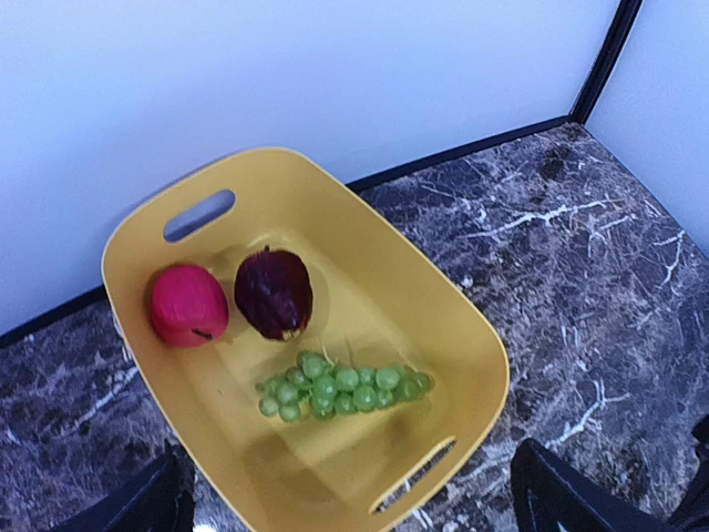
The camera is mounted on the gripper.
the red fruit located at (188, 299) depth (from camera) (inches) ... 12.2
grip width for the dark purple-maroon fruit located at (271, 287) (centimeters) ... 6.8
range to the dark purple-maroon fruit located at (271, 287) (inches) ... 12.4
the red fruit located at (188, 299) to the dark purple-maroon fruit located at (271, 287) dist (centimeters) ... 7.5
